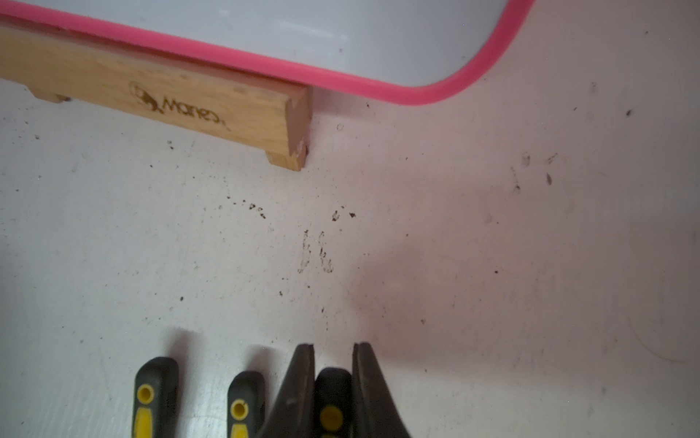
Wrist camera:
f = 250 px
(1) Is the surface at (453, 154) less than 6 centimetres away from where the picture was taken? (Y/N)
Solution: N
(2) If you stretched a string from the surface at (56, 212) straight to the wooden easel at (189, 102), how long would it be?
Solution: 122 millimetres
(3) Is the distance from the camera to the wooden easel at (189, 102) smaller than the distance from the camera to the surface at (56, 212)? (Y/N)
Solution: Y
